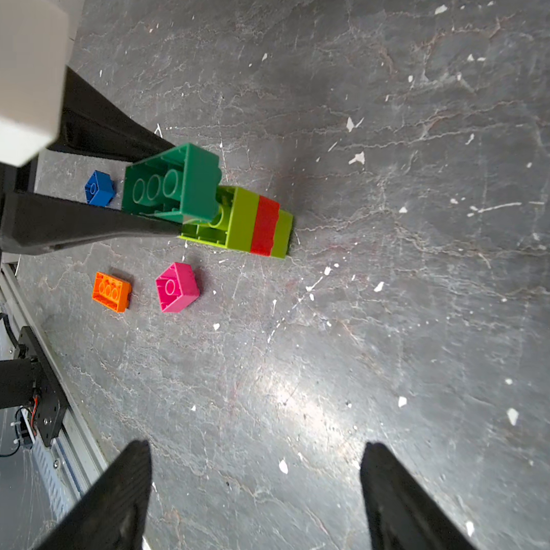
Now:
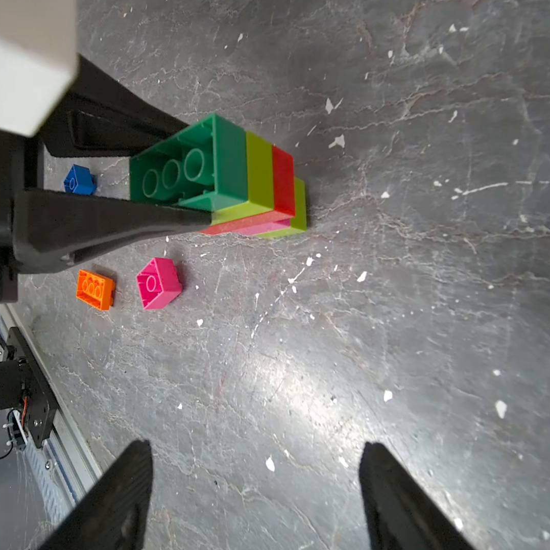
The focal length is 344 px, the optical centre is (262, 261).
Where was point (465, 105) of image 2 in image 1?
[481, 129]
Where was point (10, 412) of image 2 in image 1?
[19, 411]
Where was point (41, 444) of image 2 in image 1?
[50, 443]
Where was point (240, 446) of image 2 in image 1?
[253, 448]
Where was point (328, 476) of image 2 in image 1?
[341, 479]
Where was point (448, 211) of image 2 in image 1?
[464, 227]
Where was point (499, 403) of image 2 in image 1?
[511, 410]
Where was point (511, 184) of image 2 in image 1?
[524, 204]
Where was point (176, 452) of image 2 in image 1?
[188, 453]
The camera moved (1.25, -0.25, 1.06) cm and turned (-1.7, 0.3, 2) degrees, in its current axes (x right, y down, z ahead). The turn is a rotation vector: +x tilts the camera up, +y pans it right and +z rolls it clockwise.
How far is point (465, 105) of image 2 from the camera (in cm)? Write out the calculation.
In image 1: (481, 129)
Lens distortion: small, but non-square pixels can throw off triangulation
Depth by eye ≈ 17.3 cm
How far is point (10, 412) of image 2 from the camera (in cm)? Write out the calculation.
In image 1: (19, 411)
Lens distortion: small, but non-square pixels can throw off triangulation
Depth by eye ≈ 53.5 cm
